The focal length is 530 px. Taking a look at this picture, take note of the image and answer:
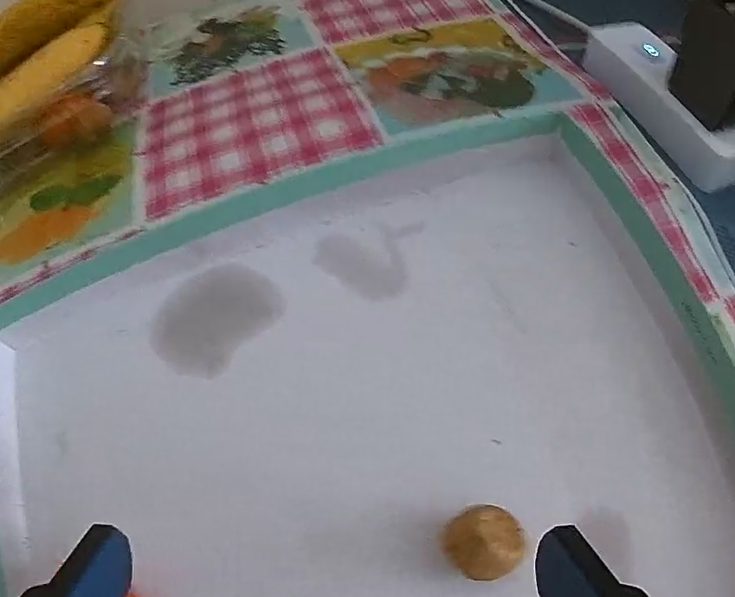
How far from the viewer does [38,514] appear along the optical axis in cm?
17.9

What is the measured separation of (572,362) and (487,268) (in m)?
0.05

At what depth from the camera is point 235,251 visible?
9.04 inches

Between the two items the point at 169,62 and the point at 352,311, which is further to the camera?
the point at 169,62

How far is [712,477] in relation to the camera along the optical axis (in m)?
0.16

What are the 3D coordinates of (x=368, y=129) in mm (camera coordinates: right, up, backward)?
(1, 86, -259)

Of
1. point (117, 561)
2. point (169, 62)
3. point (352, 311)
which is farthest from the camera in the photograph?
point (169, 62)

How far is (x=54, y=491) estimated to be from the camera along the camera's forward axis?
0.18 meters

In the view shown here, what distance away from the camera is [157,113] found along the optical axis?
306 mm

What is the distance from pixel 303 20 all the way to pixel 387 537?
33.8 centimetres

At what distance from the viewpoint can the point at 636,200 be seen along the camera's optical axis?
19.3 cm

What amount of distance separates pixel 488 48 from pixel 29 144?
29.8cm

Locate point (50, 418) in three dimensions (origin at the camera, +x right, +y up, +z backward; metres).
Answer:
(-0.140, -0.049, -0.201)

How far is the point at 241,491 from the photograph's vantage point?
0.18 metres

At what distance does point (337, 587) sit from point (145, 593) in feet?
0.24

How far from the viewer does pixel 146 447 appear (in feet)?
0.62

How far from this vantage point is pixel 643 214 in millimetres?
190

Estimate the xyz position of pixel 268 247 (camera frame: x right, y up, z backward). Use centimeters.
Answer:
(-4.3, 2.3, -23.1)

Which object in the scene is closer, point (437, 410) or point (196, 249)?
point (437, 410)

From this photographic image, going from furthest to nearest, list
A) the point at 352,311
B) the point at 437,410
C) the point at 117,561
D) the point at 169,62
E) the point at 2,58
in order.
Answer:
the point at 169,62, the point at 2,58, the point at 352,311, the point at 437,410, the point at 117,561

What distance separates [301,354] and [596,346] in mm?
116

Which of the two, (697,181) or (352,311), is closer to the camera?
(352,311)

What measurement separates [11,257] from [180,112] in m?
0.13
